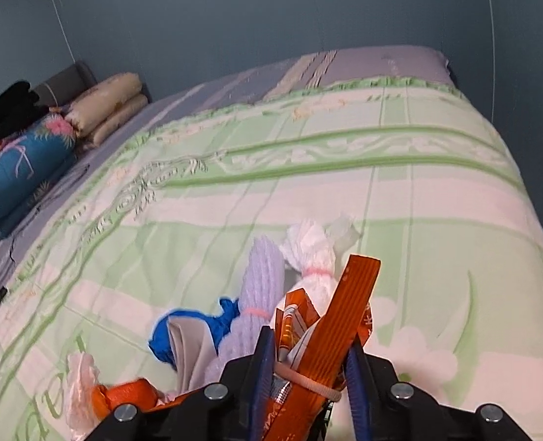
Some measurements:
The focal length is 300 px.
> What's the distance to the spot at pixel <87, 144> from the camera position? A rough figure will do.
The depth is 147cm.
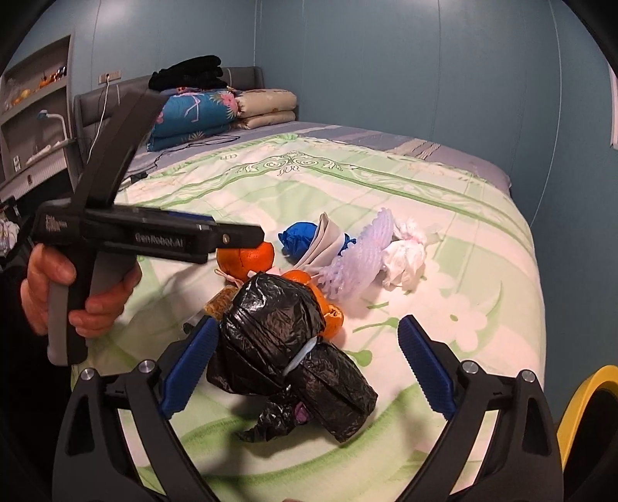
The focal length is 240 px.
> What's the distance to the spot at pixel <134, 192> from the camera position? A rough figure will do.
The depth is 48cm.
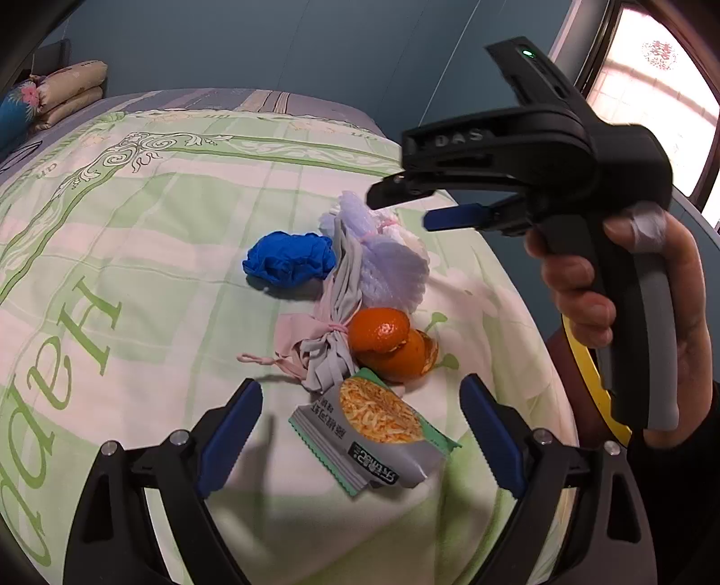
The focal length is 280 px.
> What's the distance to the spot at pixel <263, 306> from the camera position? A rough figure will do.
The depth is 19cm.
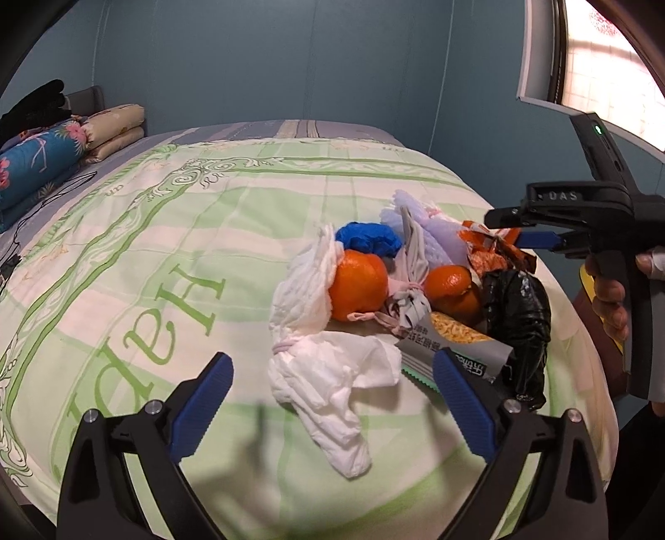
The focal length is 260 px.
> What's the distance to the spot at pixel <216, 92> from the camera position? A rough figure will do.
The depth is 121cm.
